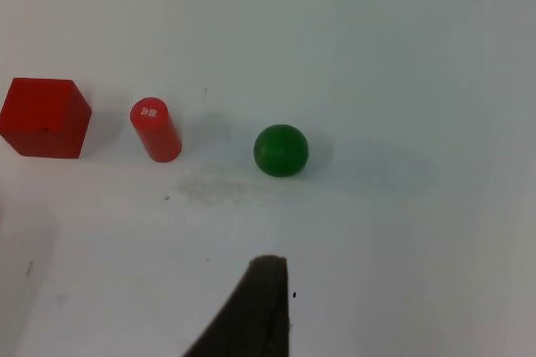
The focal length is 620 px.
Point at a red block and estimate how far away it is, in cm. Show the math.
Location: (45, 114)
Edge pixels: (41, 157), (46, 79)
Span in pixels = √((46 - 41)² + (157 - 79)²) = 78 px
Real span ≈ 6.6 cm
Depth = focal length · real span / span in pixels = 620 · 6.6 / 78 = 52.5 cm
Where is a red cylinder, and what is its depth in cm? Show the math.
Location: (149, 117)
Edge pixels: (140, 138), (172, 122)
Span in pixels = √((172 - 140)² + (138 - 122)²) = 36 px
Real span ≈ 2.8 cm
Depth = focal length · real span / span in pixels = 620 · 2.8 / 36 = 48.2 cm
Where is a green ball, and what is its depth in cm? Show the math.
Location: (281, 146)
Edge pixels: (254, 150), (308, 150)
Span in pixels = 308 - 254 = 54 px
Real span ≈ 4.4 cm
Depth = focal length · real span / span in pixels = 620 · 4.4 / 54 = 50.5 cm
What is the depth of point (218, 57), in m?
0.585
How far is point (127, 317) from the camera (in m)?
0.463
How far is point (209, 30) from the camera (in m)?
0.602
